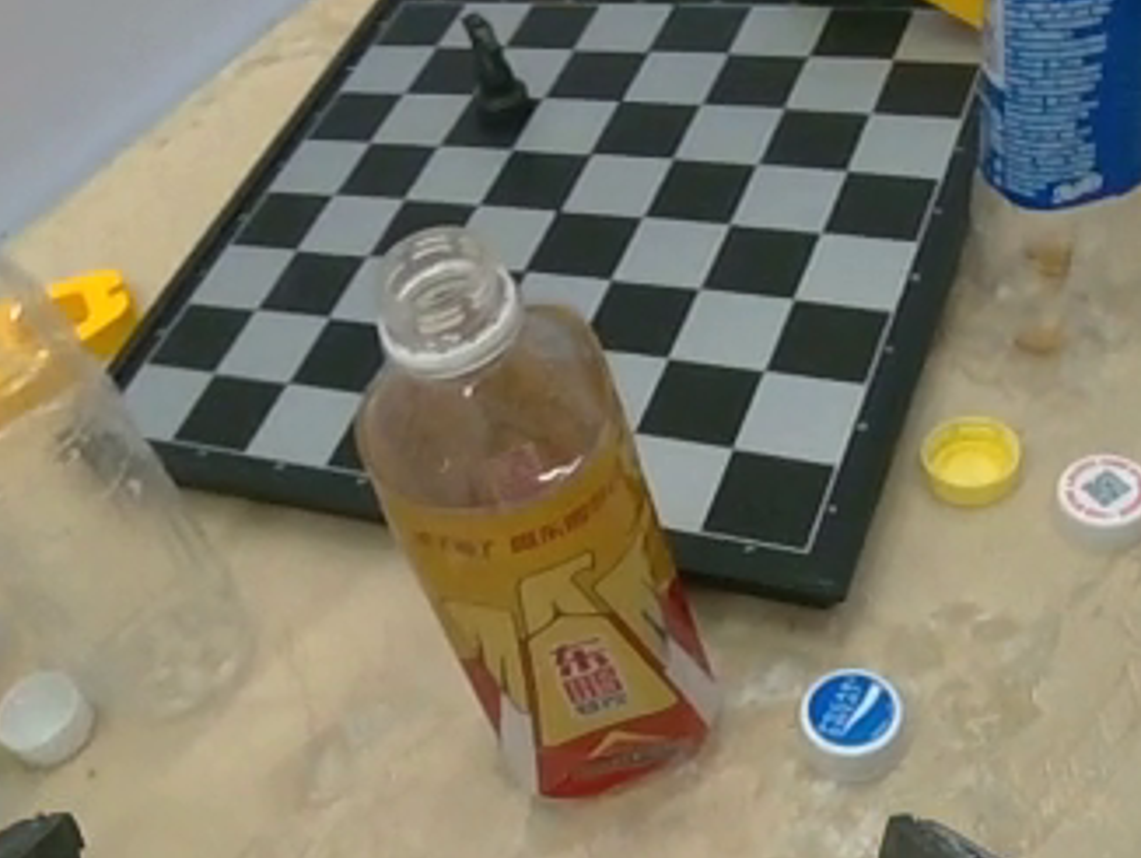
which one's actually smaller, the yellow cap at column 967, row 457 or the amber-brown bottle?
Answer: The yellow cap
Does the white cap at column 852, row 709 span more than 1.2 centimetres in width? (Y/N)
Answer: Y
Taking the white cap at column 852, row 709 as the reference point, is the blue label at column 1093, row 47 to the right or to the left in the picture?
Answer: Right
Imagine someone sliding the chessboard at column 733, row 176 over to the blue label. Right or left, in the image?
Answer: Right
Answer farther or closer: relative to the camera, which way must the amber-brown bottle move to reach the yellow cap at column 967, row 457?
Answer: Farther
